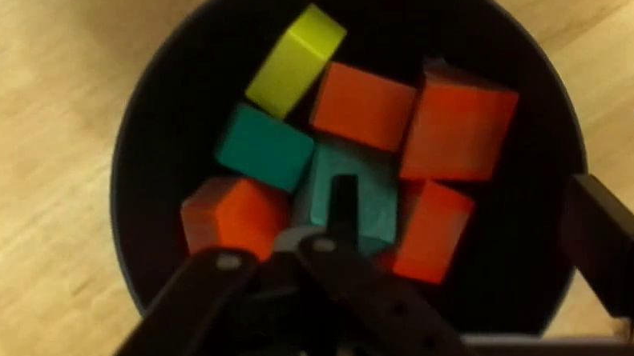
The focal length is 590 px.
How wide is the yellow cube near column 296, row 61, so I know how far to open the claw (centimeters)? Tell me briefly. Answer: 2.0 cm wide.
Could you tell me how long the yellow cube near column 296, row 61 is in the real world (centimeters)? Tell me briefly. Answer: Roughly 4.4 cm at its longest.
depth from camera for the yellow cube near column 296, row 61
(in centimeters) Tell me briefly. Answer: 22.2 cm from the camera.
